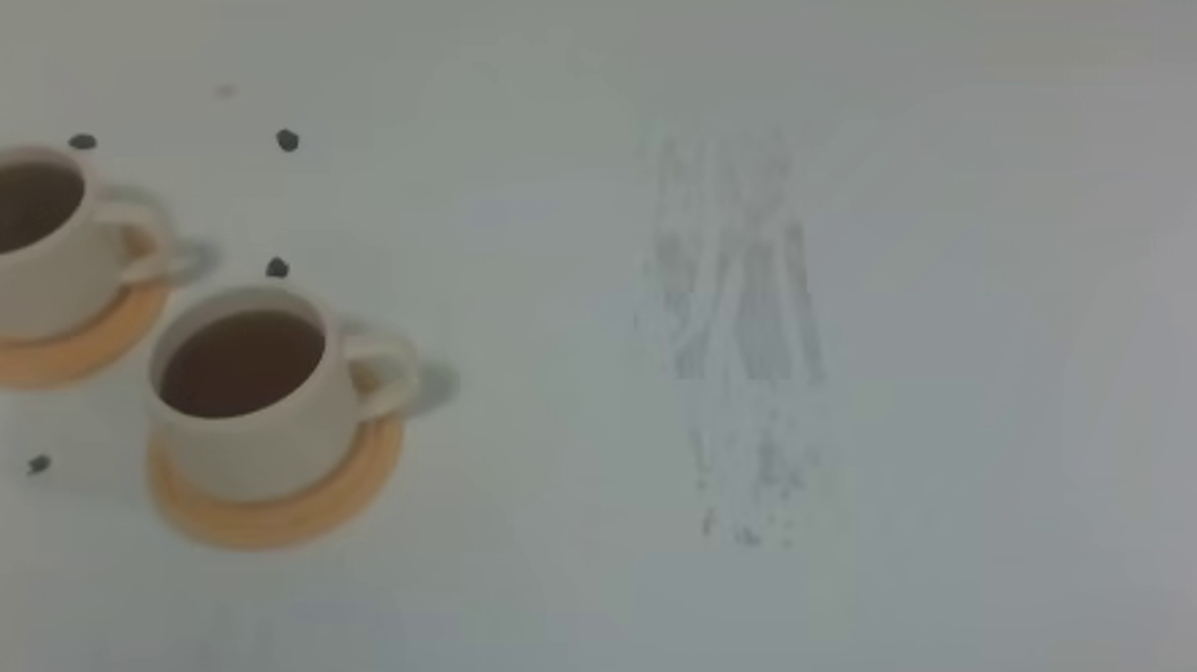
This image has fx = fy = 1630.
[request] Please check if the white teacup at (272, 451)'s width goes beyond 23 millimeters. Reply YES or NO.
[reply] YES
